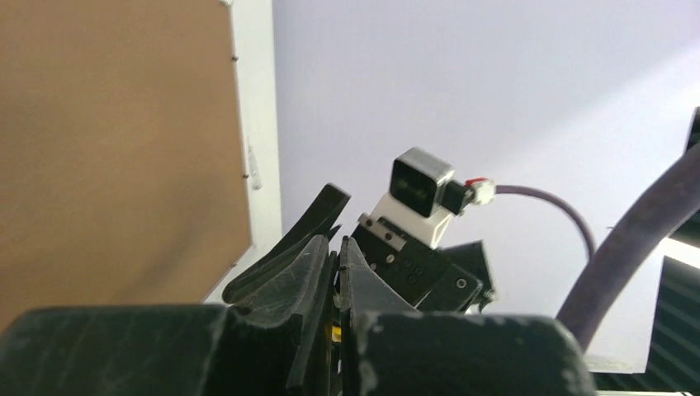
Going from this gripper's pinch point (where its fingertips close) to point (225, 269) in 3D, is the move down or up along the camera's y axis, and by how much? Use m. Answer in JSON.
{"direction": "down", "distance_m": 0.063}

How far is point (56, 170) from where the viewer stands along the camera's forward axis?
194mm

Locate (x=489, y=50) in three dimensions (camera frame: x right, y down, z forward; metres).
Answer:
(0.296, -0.318, 0.743)

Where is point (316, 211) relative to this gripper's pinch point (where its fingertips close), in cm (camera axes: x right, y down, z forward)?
(-2.0, -1.0, 13.4)

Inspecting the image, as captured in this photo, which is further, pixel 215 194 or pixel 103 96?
pixel 215 194

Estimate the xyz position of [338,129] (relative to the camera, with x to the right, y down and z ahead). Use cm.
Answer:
(-2.0, -15.9, 78.4)

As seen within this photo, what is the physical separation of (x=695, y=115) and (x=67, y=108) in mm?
1064

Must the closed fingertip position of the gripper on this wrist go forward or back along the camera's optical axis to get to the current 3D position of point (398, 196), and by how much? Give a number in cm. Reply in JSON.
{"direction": "forward", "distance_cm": 12.9}

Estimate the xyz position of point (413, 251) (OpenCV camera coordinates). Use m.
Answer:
(0.049, 0.036, 0.265)

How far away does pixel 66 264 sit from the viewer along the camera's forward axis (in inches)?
7.92

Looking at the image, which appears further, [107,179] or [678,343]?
[678,343]

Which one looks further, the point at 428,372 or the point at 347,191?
the point at 347,191

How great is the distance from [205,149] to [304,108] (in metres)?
0.437

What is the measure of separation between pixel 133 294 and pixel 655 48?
1002mm

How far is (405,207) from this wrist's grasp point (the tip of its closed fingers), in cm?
13.9

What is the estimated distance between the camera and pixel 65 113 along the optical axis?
20.0 centimetres

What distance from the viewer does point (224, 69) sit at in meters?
0.423

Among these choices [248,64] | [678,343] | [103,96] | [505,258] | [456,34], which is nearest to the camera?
[103,96]

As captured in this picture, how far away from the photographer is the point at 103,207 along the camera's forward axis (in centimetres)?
22.9

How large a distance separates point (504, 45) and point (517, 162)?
0.246 metres

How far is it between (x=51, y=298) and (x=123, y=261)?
0.058m

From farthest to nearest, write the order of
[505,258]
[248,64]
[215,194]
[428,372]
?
[505,258] → [248,64] → [215,194] → [428,372]

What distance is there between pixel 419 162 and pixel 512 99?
610mm

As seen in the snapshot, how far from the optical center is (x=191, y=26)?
344 mm

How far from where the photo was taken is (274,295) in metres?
0.083

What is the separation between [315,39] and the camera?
757mm

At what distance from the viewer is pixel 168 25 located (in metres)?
0.306
